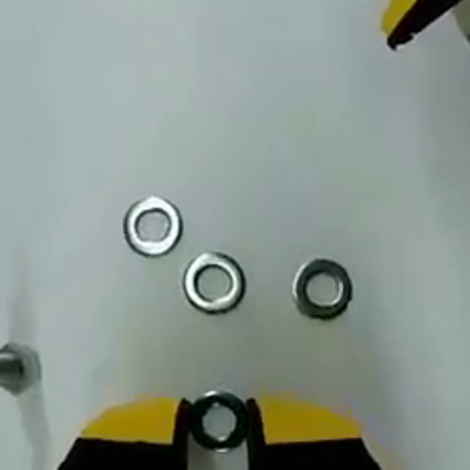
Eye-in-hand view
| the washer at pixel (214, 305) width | 2 cm |
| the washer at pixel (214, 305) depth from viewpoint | 13 cm |
